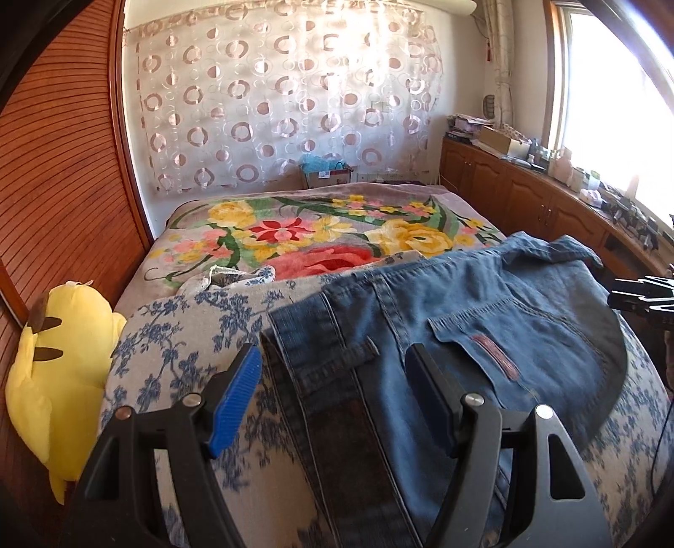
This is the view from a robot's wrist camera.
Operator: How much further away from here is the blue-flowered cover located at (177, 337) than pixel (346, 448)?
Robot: 9.0 cm
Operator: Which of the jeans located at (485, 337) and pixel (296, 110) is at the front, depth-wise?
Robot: the jeans located at (485, 337)
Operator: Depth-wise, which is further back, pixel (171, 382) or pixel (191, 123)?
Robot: pixel (191, 123)
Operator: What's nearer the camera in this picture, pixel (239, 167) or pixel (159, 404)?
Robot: pixel (159, 404)
